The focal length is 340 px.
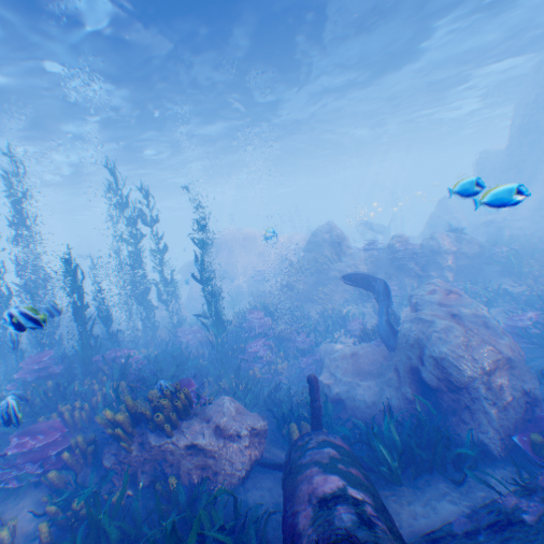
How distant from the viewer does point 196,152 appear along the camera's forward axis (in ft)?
96.8

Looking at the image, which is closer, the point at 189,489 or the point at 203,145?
the point at 189,489

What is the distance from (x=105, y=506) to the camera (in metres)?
5.13

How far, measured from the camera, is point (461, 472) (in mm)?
6250

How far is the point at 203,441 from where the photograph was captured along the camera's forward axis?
6.34m

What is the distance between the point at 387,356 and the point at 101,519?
8.47 m

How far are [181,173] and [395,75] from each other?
22.9 metres

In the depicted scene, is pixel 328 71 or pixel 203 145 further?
pixel 203 145

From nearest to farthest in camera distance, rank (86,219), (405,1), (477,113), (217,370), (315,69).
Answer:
(217,370) → (405,1) → (315,69) → (477,113) → (86,219)

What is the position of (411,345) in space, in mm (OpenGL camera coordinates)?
(3144, -1691, -8179)

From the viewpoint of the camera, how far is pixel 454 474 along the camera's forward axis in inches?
245

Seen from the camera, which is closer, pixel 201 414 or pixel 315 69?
pixel 201 414

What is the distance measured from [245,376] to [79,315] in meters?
5.54

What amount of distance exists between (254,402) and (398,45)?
18.3 m

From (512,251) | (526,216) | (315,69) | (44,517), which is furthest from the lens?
(526,216)

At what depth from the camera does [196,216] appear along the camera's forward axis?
11.8m

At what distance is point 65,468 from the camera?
6.79 meters

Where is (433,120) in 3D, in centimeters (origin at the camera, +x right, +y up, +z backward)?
(1536, 1454, -3452)

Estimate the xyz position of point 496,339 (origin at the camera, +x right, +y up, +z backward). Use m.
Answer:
(5.27, -1.60, -8.65)

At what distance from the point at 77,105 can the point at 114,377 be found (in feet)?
48.9

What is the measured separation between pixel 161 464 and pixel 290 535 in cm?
300

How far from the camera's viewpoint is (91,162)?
88.0 ft

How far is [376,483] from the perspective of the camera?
6217mm
